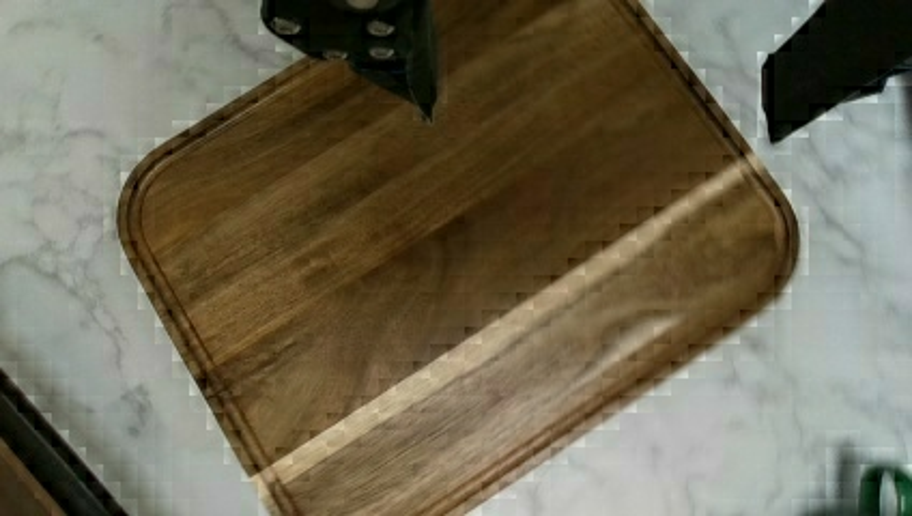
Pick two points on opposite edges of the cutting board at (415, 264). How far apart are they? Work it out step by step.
True size ≈ 39.2 cm
Endpoints: (204, 395), (703, 88)
Apparent size = √((703 - 204)² + (395 - 88)²) = 586 px
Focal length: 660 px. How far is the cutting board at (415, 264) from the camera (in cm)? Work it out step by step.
Distance = focal length × true size / apparent size = 660 × 39.2 / 586 = 44.2 cm
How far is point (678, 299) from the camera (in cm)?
44.0
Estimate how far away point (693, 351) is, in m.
0.44
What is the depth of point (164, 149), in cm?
45.5
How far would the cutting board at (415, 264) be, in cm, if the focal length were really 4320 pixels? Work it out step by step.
Distance = focal length × true size / apparent size = 4320 × 39.2 / 586 = 289.0 cm
